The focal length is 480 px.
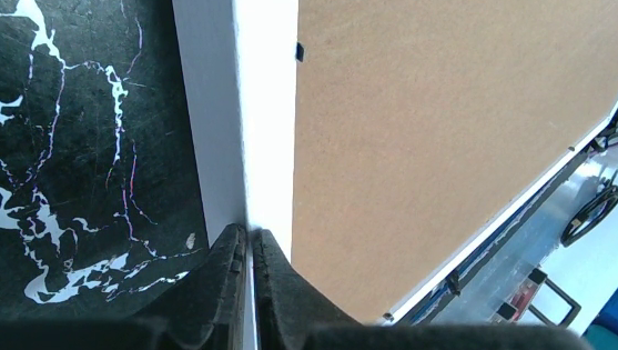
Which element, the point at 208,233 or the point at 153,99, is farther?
the point at 208,233

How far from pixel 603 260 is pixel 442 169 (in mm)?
2377

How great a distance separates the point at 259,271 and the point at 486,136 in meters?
0.224

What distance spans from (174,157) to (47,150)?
1.52 inches

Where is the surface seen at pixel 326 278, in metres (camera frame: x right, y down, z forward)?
(0.008, 0.050, 0.236)

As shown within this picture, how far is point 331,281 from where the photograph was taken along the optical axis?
240mm

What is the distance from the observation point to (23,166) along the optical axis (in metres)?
0.105

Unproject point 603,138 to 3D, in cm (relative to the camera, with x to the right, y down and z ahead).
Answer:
(38.3, -4.8, 67.1)

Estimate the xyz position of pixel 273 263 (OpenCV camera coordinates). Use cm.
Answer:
(-0.8, 2.0, 10.8)

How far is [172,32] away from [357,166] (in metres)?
0.102

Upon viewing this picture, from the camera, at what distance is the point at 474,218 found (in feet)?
1.225

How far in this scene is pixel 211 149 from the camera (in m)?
0.132

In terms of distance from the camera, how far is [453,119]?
243 mm

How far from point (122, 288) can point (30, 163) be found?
6.1 centimetres

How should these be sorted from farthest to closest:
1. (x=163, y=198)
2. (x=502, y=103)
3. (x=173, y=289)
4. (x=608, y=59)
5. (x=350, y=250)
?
(x=608, y=59), (x=502, y=103), (x=350, y=250), (x=163, y=198), (x=173, y=289)

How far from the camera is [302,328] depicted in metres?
0.074

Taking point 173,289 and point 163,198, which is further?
point 163,198

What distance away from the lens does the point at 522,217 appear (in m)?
0.593

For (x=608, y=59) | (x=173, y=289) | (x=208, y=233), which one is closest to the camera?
(x=173, y=289)

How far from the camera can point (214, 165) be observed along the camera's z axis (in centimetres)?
13.5

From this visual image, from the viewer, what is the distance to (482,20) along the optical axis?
8.38 inches

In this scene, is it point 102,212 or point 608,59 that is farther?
point 608,59

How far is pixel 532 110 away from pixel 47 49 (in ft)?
1.025
